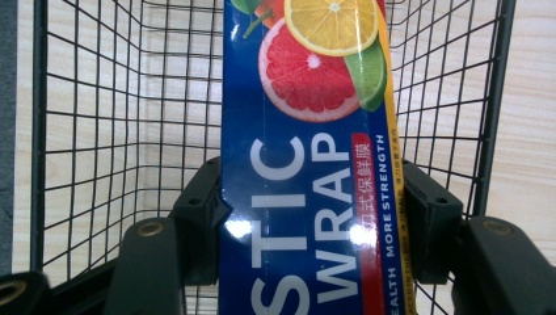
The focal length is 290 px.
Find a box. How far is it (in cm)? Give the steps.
Pixel: (315, 242)
Opposite edges: (222, 156), (399, 156)
Size in pixels = 399 − 222 = 177 px
Actual size ≈ 4.2 cm
Distance from the camera = focal length × actual size / size in pixels = 290 × 4.2 / 177 = 6.9 cm
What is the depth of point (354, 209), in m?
0.065
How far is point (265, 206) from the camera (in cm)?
6.5
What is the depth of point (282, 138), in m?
0.066
